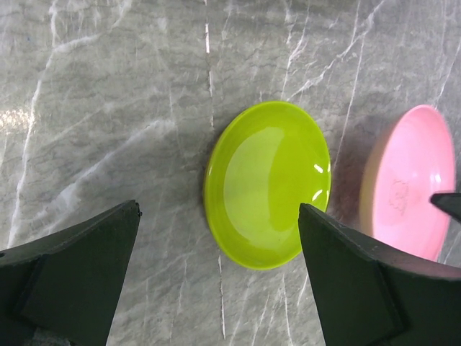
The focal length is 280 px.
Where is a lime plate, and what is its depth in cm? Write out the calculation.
Location: (269, 166)
Edge pixels: (225, 252), (308, 114)
Size in pixels = sqrt((308 - 225)^2 + (252 - 114)^2) = 161 px
True size ≈ 14.7 cm
Distance = focal length * true size / size in pixels = 280 * 14.7 / 161 = 25.6 cm
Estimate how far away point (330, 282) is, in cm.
10.2
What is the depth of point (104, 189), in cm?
19.9
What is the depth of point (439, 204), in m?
0.352
